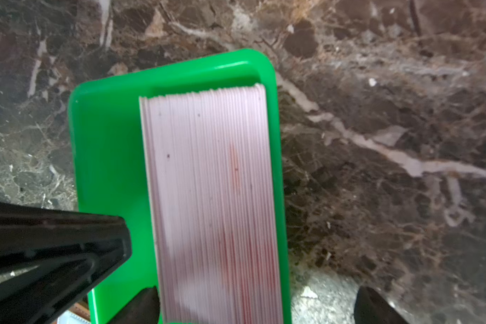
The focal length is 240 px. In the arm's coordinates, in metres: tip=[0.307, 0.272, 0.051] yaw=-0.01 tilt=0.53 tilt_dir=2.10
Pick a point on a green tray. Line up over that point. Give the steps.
Green tray: pixel (105, 126)
Spot straight below the gripper: (252, 301)
Error right in the image ~ -0.070 m
Error up in the image ~ 0.067 m
Image right, in the arm's axes = (cos(yaw), sin(yaw)) = (cos(-0.01), sin(-0.01)) = (1.000, -0.010)
Image up, in the arm's axes = (-sin(yaw), cos(yaw)) = (0.010, 1.000)
Move = error right * image right + error up * image up = -0.070 * (1.000, -0.010) + 0.067 * (0.010, 1.000) = (-0.069, 0.068) m
Goal = tip + move = (0.307, 0.272) + (-0.069, 0.068) = (0.238, 0.340) m
Distance to move = sqrt((-0.069)**2 + 0.068**2) = 0.097 m
Lined up to begin with (within 0.02 m)? 0.097 >= 0.02, so no
